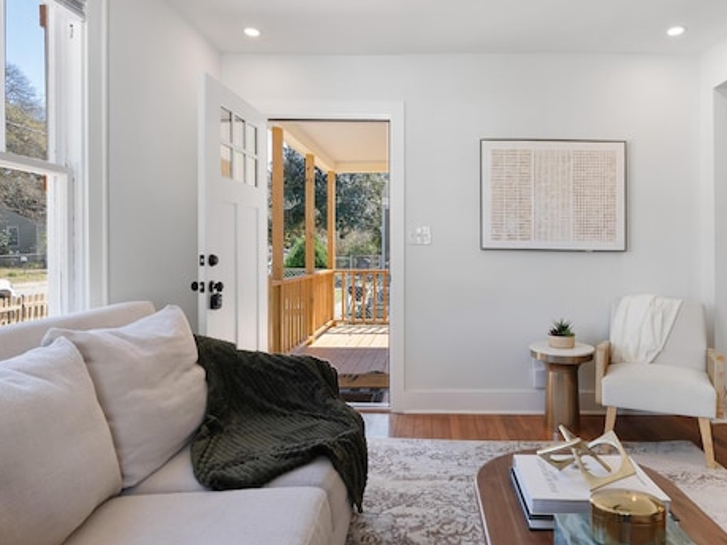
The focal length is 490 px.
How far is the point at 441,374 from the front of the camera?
330 centimetres

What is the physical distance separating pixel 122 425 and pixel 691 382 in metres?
2.61

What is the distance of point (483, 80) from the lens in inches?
127

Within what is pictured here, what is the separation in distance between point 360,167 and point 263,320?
4756mm

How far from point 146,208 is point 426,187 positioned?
1713mm

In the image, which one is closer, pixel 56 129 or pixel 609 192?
pixel 56 129

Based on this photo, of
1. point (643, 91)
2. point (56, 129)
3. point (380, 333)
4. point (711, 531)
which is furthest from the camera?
point (380, 333)

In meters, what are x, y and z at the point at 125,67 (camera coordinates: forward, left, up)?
(2.31, 1.09, 0.95)

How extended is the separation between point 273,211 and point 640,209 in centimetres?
351

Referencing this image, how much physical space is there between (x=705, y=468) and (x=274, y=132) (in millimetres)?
4443

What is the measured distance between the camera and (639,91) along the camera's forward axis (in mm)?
3152

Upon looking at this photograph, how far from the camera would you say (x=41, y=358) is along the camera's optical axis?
133 centimetres

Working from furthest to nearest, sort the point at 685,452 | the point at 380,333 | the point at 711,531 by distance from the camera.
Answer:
1. the point at 380,333
2. the point at 685,452
3. the point at 711,531

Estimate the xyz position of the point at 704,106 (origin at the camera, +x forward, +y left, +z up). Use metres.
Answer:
(3.08, -2.27, 1.10)

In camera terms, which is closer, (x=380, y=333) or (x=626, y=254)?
(x=626, y=254)

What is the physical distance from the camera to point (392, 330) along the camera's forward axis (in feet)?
10.8

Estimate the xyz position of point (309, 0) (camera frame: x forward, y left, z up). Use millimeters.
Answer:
(2605, 281, 1450)

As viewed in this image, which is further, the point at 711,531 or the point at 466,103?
the point at 466,103

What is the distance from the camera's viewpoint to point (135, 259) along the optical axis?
2.40 meters

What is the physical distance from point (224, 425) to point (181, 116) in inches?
72.9

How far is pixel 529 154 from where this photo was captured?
10.4 ft

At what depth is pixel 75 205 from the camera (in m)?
2.07

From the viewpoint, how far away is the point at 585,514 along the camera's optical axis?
3.57 ft
